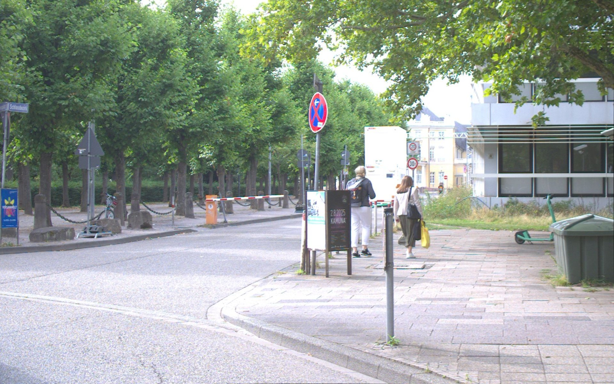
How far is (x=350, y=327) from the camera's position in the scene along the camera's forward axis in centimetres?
1002

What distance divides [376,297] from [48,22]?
829 inches

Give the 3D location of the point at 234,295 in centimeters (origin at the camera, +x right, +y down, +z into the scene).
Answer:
(-92, 137, 1419)

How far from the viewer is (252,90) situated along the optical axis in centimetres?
5265

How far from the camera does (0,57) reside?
2530 centimetres

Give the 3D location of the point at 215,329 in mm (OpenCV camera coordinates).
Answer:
(-882, 1378, 10796)

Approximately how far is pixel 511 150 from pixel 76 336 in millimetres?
35092

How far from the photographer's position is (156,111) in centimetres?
3799

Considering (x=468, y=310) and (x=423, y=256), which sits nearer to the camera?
(x=468, y=310)

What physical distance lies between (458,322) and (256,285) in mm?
5706

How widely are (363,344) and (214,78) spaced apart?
36.3 metres

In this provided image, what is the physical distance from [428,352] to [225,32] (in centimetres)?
3961

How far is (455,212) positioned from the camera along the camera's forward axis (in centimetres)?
4306

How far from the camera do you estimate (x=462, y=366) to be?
795cm

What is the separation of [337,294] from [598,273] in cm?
335

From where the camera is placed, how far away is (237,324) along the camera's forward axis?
1096 centimetres

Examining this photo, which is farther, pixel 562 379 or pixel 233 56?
pixel 233 56

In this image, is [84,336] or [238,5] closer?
[84,336]

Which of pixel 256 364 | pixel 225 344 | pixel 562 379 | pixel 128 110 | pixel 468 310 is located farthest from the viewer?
pixel 128 110

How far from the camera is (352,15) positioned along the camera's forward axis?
2601 cm

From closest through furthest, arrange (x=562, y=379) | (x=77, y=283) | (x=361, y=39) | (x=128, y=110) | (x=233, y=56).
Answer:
(x=562, y=379) < (x=77, y=283) < (x=361, y=39) < (x=128, y=110) < (x=233, y=56)

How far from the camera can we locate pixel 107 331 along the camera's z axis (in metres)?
10.7

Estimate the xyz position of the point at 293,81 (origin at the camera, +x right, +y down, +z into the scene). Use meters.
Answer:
(-0.62, -5.85, 60.68)
